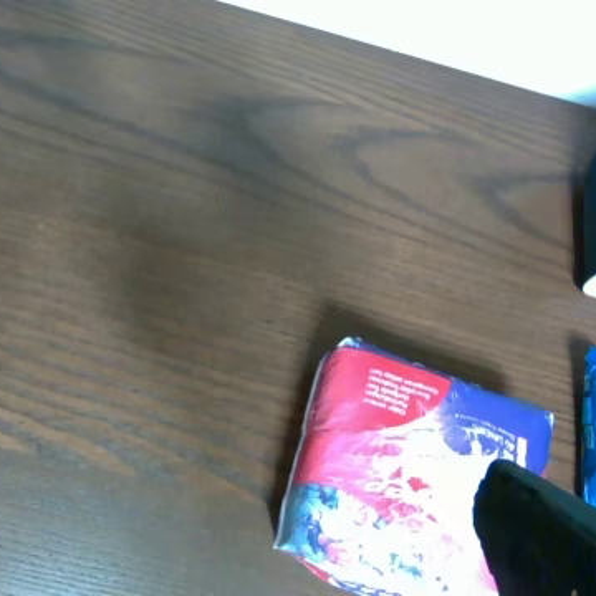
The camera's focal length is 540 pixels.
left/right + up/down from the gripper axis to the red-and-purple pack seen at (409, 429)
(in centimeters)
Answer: The gripper should go 10.0 centimeters to the right and 11.3 centimeters down.
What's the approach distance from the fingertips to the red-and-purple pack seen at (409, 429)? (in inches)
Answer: Looks like 6.0 inches.
